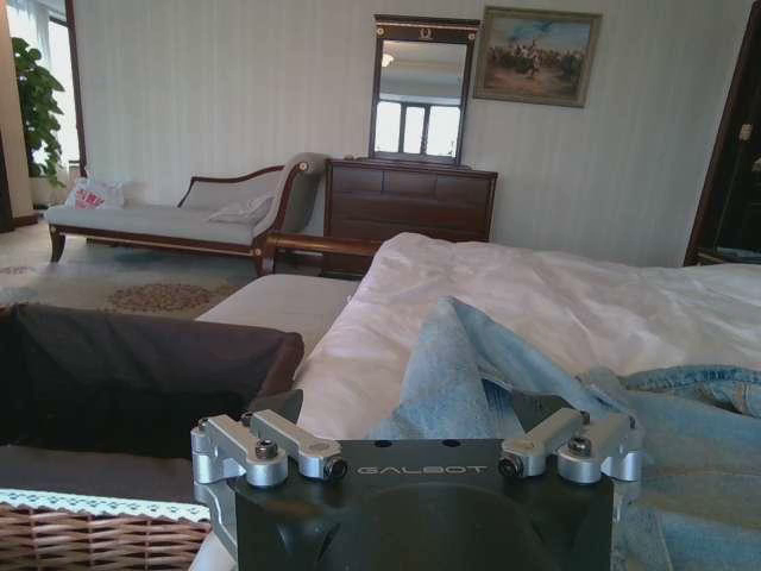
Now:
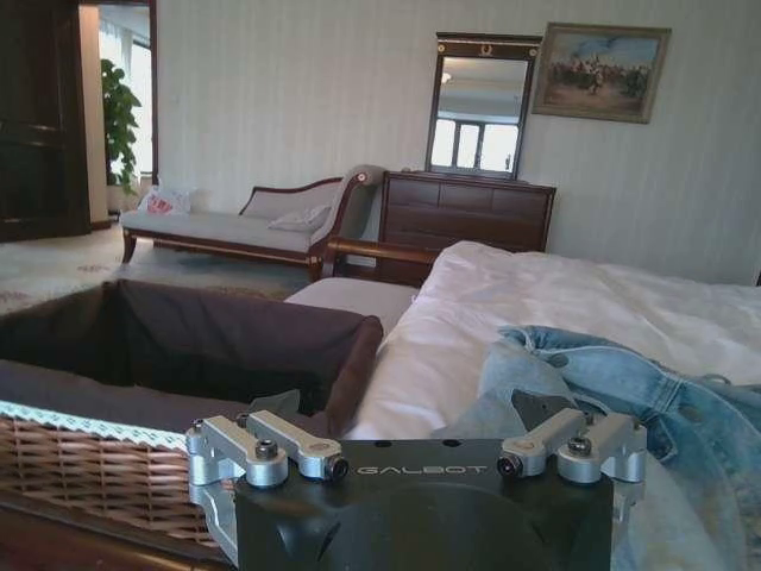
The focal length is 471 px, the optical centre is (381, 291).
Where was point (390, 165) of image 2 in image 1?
[333, 152]
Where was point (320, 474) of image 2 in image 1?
moved
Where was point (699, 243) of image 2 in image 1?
[633, 222]
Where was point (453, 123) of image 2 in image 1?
[398, 105]
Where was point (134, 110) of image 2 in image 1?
[56, 94]
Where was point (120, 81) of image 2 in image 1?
[37, 62]
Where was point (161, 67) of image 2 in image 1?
[82, 47]
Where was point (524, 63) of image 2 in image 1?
[464, 47]
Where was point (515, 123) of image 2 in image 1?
[458, 105]
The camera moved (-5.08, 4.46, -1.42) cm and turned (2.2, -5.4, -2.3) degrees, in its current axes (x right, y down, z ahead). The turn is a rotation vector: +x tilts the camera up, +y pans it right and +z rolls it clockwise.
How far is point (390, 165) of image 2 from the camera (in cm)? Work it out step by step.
Match in image 1: (333, 152)
Lens distortion: small
Without the rotation = (333, 152) rotated by (-2.2, 5.4, 2.3) degrees = (383, 171)
Shift in x = 383 - 390 = -7 px, too small to triangulate
Estimated depth: about 370.2 cm
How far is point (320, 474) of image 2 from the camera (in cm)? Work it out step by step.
Match in image 1: it moved, so can't triangulate
Estimated depth: about 13.7 cm
